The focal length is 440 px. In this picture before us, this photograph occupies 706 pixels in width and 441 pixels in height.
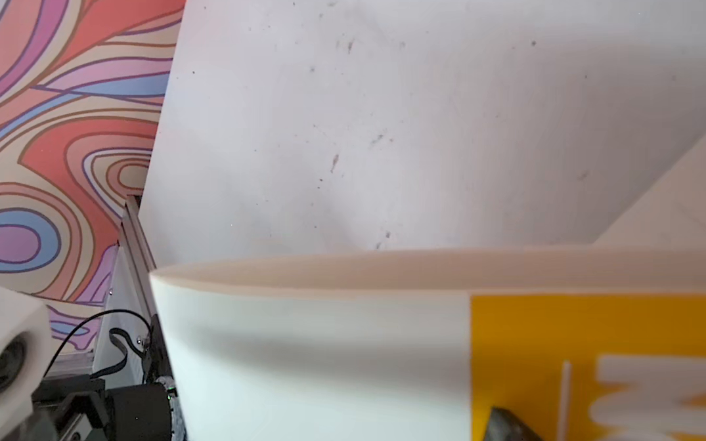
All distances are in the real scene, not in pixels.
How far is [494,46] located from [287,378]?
152 millimetres

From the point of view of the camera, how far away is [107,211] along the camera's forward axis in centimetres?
58.4

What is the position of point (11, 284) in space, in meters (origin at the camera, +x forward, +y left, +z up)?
(0.551, 0.479, -0.086)

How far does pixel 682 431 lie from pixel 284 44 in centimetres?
28.6

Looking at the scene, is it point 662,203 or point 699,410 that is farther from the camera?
point 662,203

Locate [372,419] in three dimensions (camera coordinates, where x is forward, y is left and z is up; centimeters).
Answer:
(10.6, -0.3, -4.2)

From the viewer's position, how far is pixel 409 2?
0.737ft

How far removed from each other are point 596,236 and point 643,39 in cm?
6.0

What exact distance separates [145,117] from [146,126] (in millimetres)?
12

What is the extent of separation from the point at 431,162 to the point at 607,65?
2.92 inches

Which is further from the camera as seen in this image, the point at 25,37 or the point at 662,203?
the point at 25,37

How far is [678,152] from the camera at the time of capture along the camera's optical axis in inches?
5.84

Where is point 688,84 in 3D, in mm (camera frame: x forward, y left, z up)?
(147, -96, 38)

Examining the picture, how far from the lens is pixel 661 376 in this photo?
0.088 metres

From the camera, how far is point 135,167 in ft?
1.889

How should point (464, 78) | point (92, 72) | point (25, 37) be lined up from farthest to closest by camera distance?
point (92, 72)
point (25, 37)
point (464, 78)

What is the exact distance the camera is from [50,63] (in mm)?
456

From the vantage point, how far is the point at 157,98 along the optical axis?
0.545 metres

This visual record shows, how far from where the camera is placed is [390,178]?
0.230 metres

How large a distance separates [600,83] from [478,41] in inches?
2.06

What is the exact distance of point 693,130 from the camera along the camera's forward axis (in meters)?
0.146

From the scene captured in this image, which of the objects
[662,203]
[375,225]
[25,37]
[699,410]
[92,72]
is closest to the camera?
[699,410]

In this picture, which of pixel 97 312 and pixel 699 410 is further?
pixel 97 312
